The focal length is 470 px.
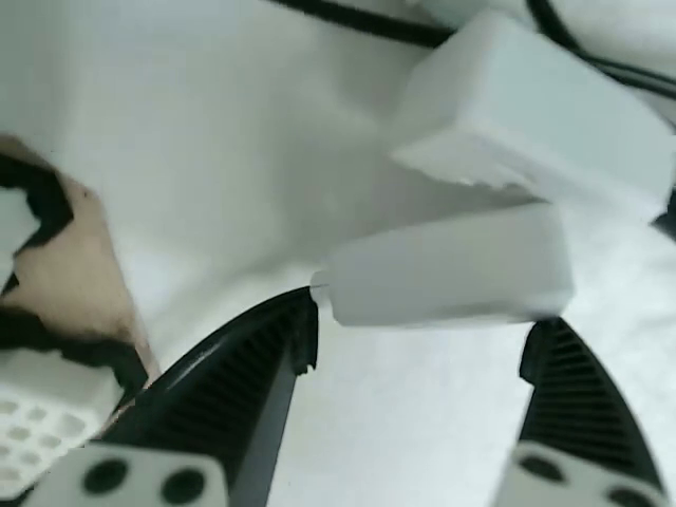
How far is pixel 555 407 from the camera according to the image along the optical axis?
9.0 cm

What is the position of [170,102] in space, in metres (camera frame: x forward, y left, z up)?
(0.109, 0.040, 0.034)

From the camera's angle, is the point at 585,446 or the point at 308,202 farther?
the point at 308,202

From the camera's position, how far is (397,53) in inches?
4.03

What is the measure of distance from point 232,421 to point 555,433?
0.058m

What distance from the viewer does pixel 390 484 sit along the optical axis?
0.160 m

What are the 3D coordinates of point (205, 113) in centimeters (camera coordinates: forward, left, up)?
(10.9, 3.3, 3.2)

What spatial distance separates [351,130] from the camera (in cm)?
11.0

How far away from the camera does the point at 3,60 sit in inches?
4.17

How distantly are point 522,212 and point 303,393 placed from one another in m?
0.085

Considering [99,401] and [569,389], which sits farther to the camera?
[99,401]

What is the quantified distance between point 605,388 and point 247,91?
9.8 cm

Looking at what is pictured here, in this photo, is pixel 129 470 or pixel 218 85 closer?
pixel 129 470

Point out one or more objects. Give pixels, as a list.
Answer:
- white block (443, 277)

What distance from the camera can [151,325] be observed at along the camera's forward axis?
13.7cm

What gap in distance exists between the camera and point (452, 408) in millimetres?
145

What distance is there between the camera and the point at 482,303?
0.337 ft

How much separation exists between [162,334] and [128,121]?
0.199 feet
